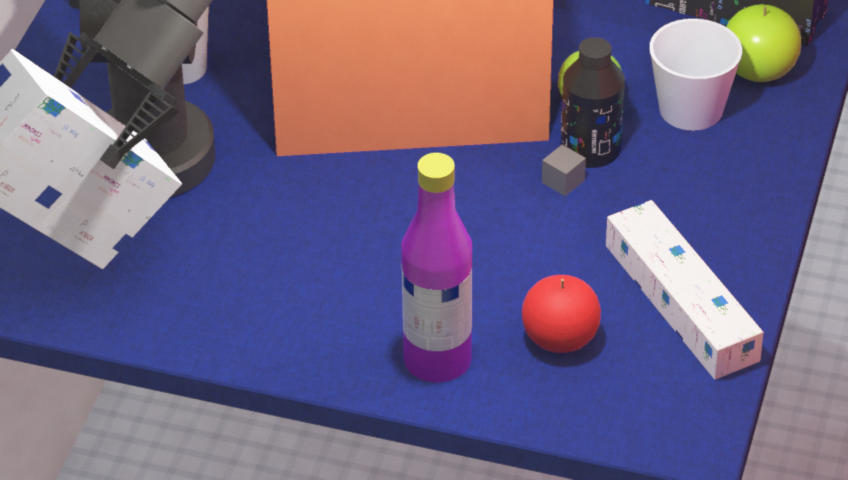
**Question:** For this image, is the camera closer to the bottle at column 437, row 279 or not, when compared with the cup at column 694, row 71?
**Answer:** Yes

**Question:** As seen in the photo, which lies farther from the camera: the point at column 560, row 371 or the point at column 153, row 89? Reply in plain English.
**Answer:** It would be the point at column 560, row 371.

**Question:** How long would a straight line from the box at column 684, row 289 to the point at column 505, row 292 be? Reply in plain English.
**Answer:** Roughly 0.5 ft.

